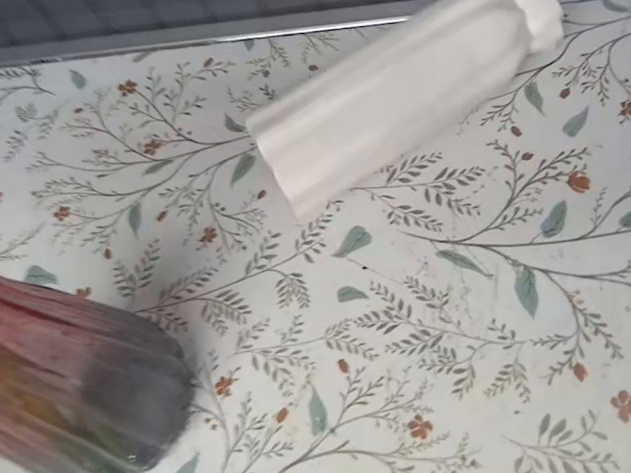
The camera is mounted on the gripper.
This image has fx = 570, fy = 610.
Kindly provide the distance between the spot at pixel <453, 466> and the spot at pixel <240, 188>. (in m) 0.257
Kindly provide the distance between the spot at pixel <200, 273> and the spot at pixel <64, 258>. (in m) 0.120
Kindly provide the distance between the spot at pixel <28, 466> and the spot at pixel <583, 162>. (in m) 0.401
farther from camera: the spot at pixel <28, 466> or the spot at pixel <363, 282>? spot at pixel <363, 282>
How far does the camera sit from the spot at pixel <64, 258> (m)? 0.491
